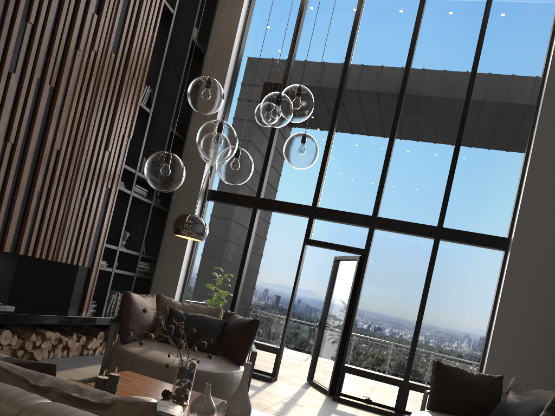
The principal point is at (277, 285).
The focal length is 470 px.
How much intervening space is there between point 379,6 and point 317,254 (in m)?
18.0

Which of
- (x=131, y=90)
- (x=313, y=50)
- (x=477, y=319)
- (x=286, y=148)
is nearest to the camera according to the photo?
(x=286, y=148)

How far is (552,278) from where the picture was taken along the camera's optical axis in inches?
220

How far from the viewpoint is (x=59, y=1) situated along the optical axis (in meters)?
4.37

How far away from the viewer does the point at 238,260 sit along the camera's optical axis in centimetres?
703

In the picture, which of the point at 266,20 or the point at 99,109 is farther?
the point at 266,20

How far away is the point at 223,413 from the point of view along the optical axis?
2757mm

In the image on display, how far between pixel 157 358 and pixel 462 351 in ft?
12.7

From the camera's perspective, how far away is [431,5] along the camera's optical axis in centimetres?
657

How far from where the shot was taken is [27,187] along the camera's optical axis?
446 centimetres

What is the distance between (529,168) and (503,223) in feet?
2.36

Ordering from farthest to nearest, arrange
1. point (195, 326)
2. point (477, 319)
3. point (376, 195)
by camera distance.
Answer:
1. point (376, 195)
2. point (477, 319)
3. point (195, 326)

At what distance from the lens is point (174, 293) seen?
6981 millimetres

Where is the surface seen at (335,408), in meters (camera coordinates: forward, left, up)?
(5.72, -0.70, -1.49)

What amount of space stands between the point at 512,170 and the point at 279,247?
323 cm

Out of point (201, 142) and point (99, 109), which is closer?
point (201, 142)

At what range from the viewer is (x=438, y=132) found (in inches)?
251

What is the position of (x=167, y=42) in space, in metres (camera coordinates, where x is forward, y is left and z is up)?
(6.24, 1.45, 3.19)

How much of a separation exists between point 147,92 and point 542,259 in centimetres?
534

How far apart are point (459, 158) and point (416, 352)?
2624mm

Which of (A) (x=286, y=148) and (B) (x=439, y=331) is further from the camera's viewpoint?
(B) (x=439, y=331)

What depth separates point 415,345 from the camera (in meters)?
6.11

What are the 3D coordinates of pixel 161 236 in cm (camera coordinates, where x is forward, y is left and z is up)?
(708, 173, 73)
